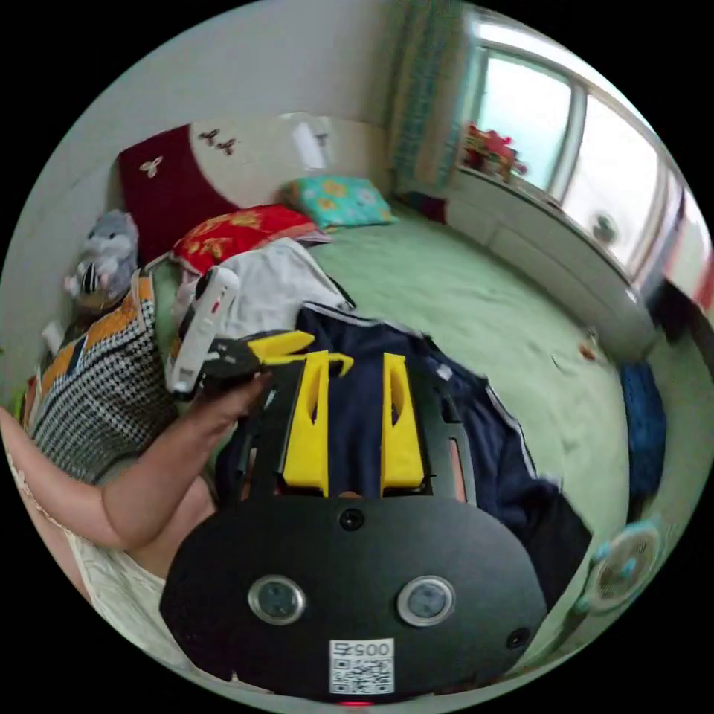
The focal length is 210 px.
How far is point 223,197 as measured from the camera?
1.883 ft

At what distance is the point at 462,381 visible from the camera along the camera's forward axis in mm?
389

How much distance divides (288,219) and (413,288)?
0.531m

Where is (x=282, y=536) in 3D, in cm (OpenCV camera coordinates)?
(-2.0, 4.5, 4.0)

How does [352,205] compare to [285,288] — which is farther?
[352,205]

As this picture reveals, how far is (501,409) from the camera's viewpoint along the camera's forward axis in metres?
0.354

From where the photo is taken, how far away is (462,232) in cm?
105.3

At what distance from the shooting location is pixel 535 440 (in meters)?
0.328

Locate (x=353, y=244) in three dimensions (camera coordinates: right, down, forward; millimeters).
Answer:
(-24, -443, 709)

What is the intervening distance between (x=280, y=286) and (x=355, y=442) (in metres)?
0.345

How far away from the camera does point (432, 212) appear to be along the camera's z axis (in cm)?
109.2

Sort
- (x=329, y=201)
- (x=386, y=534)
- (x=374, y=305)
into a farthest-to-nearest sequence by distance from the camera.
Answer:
(x=329, y=201)
(x=374, y=305)
(x=386, y=534)

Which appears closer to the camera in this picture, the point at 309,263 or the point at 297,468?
the point at 297,468

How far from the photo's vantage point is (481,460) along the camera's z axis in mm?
300

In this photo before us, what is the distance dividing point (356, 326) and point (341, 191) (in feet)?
2.570

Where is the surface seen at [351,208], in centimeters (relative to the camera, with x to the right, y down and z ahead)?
(-3.9, -69.7, 79.4)

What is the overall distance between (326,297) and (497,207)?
1182 millimetres

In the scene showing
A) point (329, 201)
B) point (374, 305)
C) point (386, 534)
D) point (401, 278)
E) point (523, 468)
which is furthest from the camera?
point (329, 201)

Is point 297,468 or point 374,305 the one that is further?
point 374,305

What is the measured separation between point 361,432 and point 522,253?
1310 millimetres

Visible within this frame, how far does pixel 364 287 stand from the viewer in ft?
1.778

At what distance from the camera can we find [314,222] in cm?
71.0

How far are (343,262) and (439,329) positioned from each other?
0.367m
